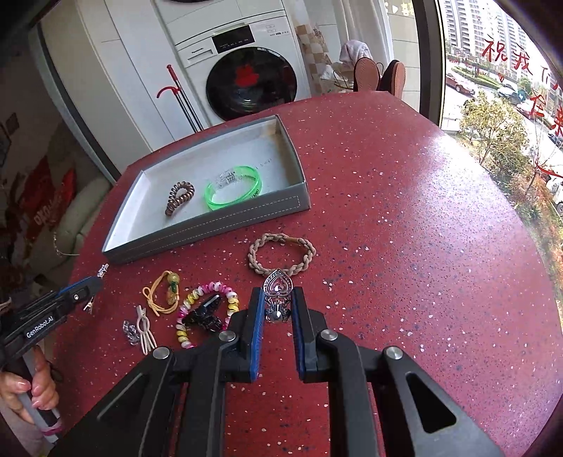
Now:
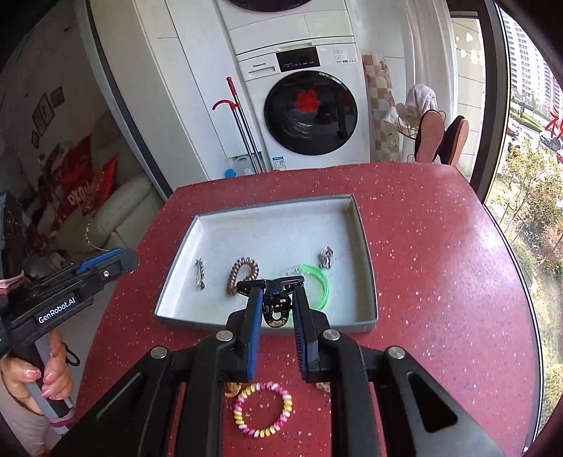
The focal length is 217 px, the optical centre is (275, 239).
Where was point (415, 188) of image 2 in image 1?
[343, 108]
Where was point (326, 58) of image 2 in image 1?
[259, 34]
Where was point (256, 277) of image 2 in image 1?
[192, 195]
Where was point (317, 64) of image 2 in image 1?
[252, 40]
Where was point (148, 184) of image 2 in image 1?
[105, 183]
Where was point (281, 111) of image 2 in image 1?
[222, 90]
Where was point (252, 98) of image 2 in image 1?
[194, 82]
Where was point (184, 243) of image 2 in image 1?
[130, 193]
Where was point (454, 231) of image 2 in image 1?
[387, 128]
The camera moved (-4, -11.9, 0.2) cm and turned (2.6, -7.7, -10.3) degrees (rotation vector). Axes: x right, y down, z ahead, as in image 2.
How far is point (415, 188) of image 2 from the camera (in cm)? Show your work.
Match in image 1: (343, 108)
Lens distortion: too large to triangulate
Estimated depth ≈ 35.2 cm
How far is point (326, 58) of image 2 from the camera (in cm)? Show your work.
Match in image 1: (259, 34)
Lens distortion: too large to triangulate
Estimated depth ≈ 74.0 cm
